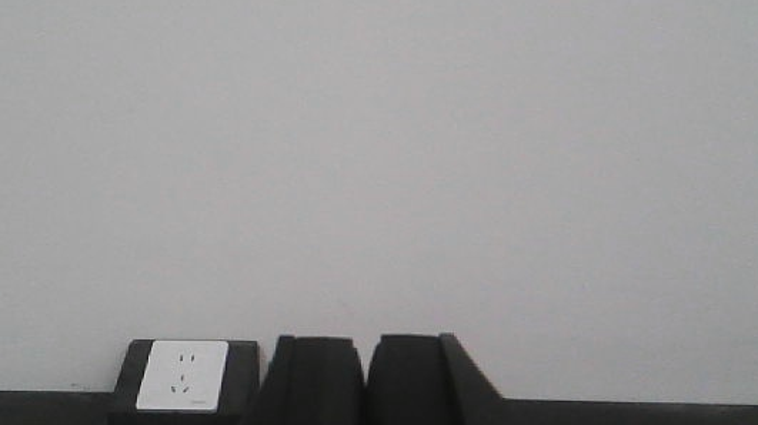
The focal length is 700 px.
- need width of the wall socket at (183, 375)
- 8.2cm
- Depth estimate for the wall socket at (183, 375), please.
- 76.4cm
